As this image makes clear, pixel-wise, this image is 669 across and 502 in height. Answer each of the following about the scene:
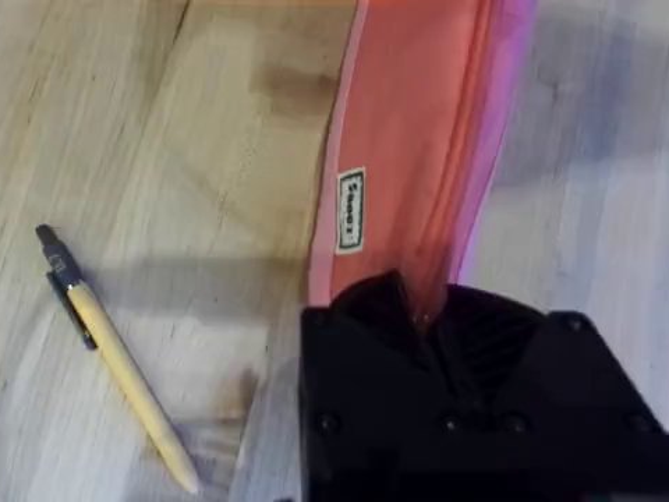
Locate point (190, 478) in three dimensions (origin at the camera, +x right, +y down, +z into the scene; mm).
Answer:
(-68, 107, 233)

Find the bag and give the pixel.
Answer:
(409, 140)

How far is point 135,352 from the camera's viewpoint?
0.795 feet

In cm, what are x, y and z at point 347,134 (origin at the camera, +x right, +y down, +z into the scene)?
(0.6, -5.2, 22.9)

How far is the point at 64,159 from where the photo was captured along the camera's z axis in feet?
0.820

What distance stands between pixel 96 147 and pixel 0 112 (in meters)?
0.052

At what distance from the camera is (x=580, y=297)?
0.935ft

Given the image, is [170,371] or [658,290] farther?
[658,290]

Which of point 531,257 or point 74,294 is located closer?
point 74,294

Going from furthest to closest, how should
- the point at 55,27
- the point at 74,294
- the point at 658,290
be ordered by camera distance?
1. the point at 658,290
2. the point at 55,27
3. the point at 74,294

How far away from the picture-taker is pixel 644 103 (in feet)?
1.015

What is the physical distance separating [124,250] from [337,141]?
0.390 feet

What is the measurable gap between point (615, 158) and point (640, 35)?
0.258 ft

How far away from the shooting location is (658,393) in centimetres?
28.4

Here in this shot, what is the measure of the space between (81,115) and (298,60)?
0.119m

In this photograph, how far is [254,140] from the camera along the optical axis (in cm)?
26.8

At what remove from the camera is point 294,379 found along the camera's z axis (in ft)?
0.831

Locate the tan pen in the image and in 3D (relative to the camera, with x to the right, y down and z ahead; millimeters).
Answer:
(114,354), at (-105, 50, 235)

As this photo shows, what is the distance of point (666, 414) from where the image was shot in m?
0.283
